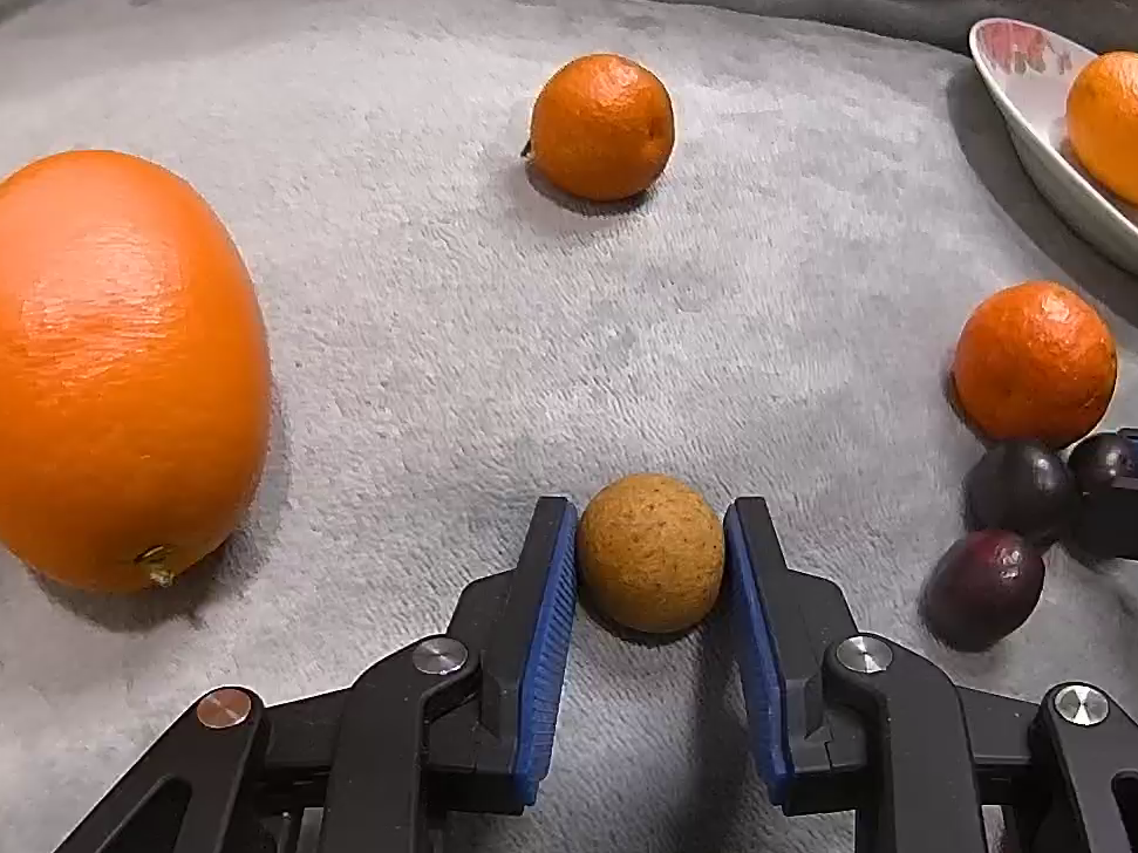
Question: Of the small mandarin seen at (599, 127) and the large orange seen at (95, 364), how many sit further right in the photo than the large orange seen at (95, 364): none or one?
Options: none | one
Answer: one

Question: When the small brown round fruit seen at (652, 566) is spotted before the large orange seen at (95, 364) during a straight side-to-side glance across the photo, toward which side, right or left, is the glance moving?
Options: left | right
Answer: left

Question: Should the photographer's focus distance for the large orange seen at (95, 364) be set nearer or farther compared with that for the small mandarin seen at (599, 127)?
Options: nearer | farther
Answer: nearer

